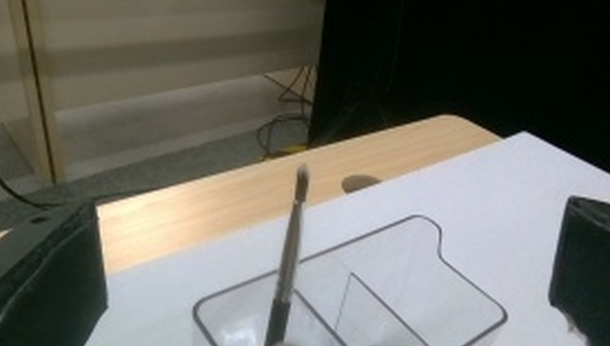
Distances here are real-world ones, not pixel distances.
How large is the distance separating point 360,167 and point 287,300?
338mm

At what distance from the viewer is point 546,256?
0.397m

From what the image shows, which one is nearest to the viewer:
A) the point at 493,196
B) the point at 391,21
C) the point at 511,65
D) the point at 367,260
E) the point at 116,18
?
the point at 367,260

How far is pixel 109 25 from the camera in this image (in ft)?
4.354

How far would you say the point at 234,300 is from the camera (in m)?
0.179

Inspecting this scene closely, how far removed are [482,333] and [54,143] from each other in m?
1.446

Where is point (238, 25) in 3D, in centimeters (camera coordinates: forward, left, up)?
(162.6, 22.6, 49.6)

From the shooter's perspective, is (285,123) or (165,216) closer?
(165,216)

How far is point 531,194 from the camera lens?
47.8 centimetres

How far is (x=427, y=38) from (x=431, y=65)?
7.4cm

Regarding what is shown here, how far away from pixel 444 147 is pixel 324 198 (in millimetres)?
202

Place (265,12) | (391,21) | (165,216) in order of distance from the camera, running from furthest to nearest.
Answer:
(265,12), (391,21), (165,216)

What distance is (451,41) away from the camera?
1308mm

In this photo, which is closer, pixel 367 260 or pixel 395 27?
pixel 367 260

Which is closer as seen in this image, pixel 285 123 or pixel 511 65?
pixel 511 65

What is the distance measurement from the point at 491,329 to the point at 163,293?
0.194m

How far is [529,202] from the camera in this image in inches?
18.26

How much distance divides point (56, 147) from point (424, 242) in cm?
140.7

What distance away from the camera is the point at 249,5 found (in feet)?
5.289

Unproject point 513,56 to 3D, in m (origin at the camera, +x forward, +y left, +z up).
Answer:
(1.162, -0.488, 0.273)

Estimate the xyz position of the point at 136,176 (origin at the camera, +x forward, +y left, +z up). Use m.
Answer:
(1.599, 0.571, -0.012)

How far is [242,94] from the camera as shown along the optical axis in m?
2.184

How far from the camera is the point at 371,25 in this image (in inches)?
54.86
